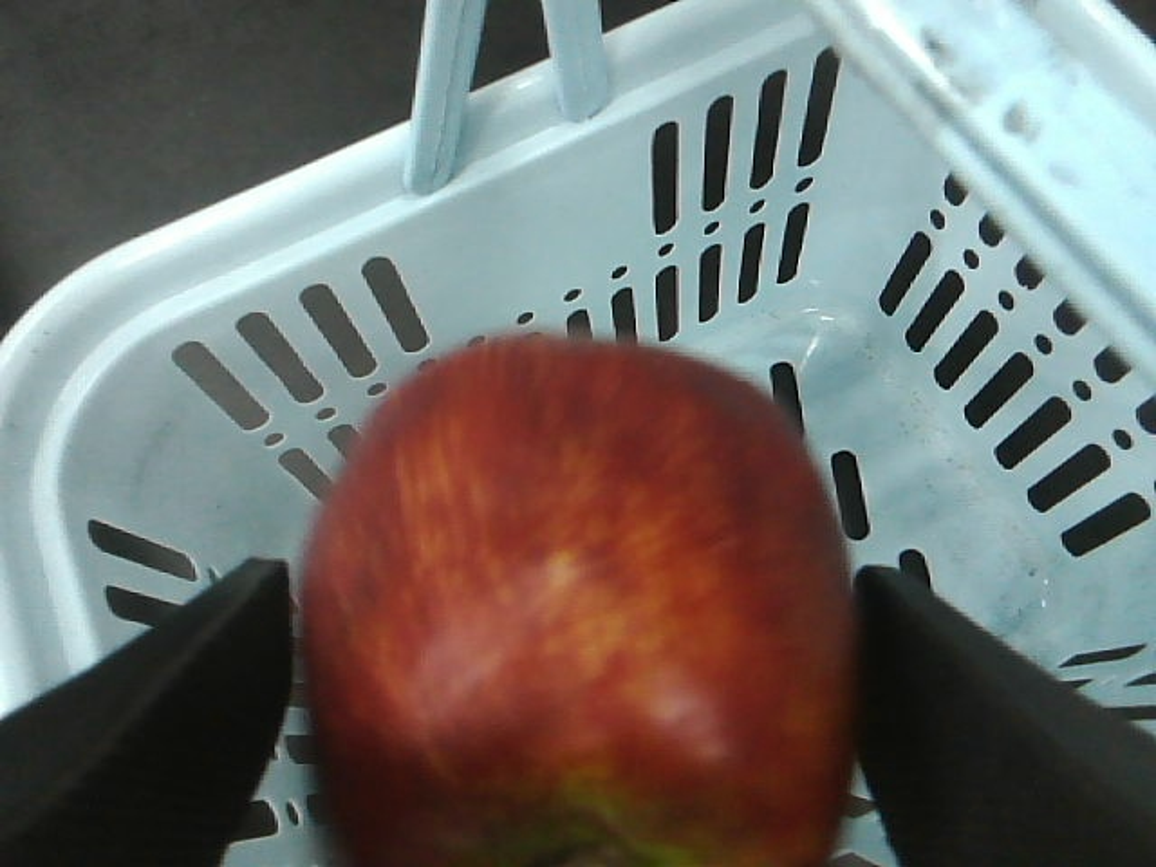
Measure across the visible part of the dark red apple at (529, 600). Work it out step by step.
Actual span ≈ 6.4 cm
Endpoints: (302, 600), (851, 600)
Span in the image = 851 − 302 = 549 px
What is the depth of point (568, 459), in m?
0.10
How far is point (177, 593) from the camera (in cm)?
21.8
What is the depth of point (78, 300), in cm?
19.7
